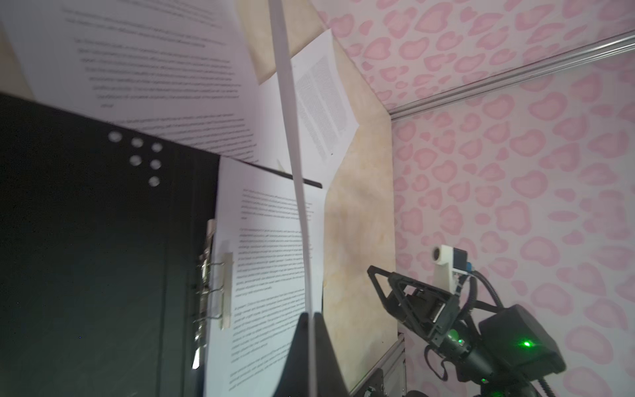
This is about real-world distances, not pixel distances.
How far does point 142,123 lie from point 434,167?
800 mm

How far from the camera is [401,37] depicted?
54.8 cm

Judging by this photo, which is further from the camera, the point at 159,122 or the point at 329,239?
the point at 329,239

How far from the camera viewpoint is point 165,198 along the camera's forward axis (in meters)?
0.20

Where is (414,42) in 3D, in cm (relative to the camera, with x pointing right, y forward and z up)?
(26.4, 56.1, 36.8)

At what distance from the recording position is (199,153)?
0.23 meters

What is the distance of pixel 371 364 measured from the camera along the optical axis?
1.726ft

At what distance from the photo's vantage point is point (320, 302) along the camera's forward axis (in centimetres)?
38.1

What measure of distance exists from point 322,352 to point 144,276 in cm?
18.7

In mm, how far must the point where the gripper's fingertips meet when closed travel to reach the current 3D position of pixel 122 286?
169

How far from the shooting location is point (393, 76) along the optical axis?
67.5 centimetres

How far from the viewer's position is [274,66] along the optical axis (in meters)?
0.34

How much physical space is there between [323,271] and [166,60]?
35.1cm

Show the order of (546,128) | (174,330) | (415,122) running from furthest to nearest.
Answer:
(415,122), (546,128), (174,330)

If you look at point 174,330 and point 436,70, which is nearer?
point 174,330

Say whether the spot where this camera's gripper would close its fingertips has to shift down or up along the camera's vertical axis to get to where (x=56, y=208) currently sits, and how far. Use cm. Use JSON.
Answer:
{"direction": "up", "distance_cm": 4.4}

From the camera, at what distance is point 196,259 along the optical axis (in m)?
0.22

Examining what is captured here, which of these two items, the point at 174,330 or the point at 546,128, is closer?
the point at 174,330

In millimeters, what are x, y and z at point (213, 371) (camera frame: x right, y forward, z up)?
(-98, 226, -165)

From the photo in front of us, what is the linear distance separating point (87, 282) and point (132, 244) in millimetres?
34

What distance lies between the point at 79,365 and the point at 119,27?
24.7 centimetres

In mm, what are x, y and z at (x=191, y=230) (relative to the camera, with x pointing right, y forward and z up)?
(-118, 221, -30)

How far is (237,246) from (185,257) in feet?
0.19

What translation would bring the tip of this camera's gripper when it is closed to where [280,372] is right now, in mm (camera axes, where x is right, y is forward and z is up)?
(-39, 203, -167)

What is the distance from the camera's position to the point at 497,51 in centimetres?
58.2

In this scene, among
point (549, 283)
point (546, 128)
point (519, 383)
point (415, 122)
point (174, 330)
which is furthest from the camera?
point (415, 122)

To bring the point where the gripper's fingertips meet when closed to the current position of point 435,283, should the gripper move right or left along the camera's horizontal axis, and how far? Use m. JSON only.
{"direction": "right", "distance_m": 0.209}
